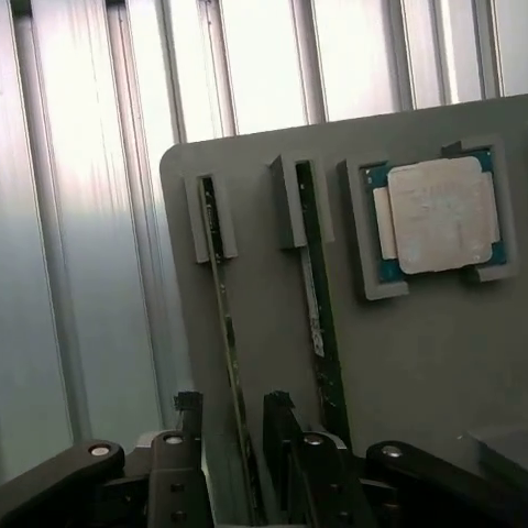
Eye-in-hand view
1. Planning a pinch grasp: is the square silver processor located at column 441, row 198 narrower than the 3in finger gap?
yes
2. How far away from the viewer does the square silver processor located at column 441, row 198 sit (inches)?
6.7in
